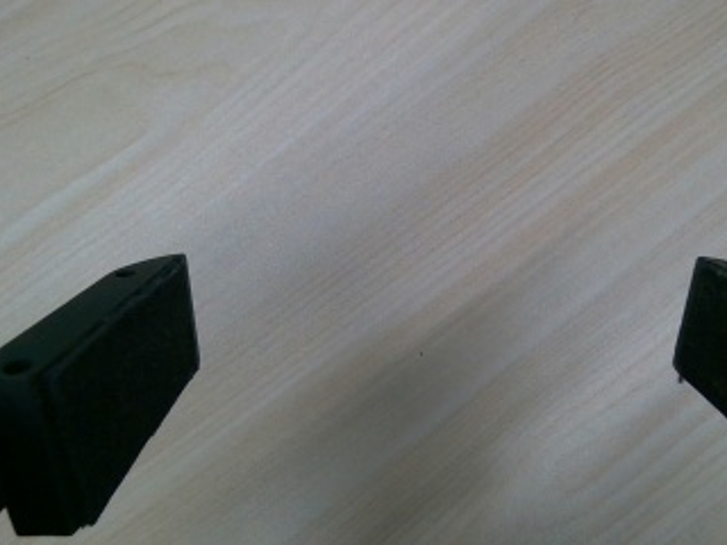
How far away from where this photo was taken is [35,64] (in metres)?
0.17

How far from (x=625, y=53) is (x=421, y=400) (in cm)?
12.8

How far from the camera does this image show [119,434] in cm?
7.2

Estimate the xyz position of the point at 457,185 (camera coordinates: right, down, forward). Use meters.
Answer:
(0.029, -0.027, 0.150)

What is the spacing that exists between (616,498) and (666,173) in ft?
0.32

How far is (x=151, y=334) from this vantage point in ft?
0.26

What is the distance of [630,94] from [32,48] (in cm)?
19.2

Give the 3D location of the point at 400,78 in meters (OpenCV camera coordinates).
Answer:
(0.012, -0.062, 0.156)

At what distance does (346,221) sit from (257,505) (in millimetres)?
85

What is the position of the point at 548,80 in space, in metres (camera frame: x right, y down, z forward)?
(0.059, -0.061, 0.153)

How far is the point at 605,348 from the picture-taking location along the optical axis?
0.457ft

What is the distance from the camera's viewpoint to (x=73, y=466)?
63 millimetres

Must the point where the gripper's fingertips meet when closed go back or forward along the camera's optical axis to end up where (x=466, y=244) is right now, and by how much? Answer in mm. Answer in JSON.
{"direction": "forward", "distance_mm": 36}

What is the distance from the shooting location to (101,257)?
0.15m

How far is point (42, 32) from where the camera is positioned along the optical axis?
167mm

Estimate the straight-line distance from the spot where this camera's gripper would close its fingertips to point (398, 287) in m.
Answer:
0.04

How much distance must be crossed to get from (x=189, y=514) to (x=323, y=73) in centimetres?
13.6

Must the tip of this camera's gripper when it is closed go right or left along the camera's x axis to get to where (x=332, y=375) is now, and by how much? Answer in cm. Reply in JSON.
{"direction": "left", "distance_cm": 2.7}

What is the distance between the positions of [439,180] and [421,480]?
0.09 meters

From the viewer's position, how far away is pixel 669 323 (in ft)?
0.46

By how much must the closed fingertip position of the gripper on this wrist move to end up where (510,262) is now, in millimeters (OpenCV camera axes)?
(25, -5, 35)

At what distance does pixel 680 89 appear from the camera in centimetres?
14.9
